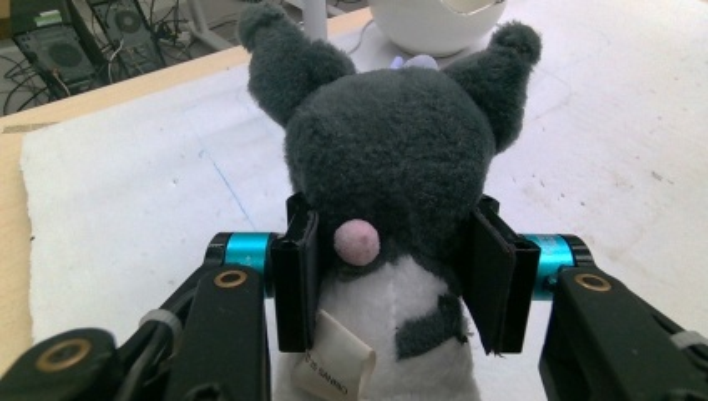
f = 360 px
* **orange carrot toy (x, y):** No orange carrot toy visible.
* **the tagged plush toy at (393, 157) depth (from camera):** 8.1 cm.
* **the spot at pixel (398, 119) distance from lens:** 8.1 cm.
